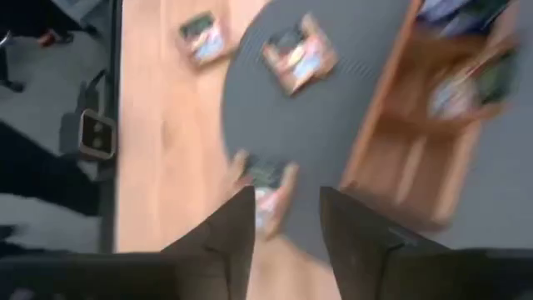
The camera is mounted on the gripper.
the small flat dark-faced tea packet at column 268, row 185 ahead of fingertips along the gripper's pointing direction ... 0.14 m
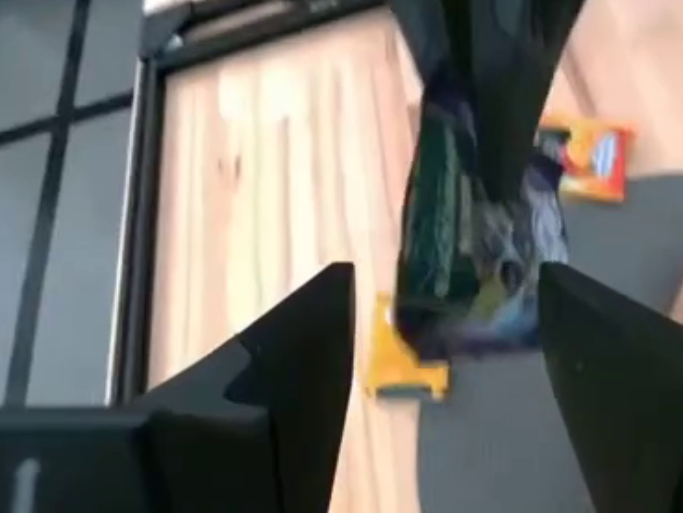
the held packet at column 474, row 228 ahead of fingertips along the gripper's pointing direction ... 0.03 m
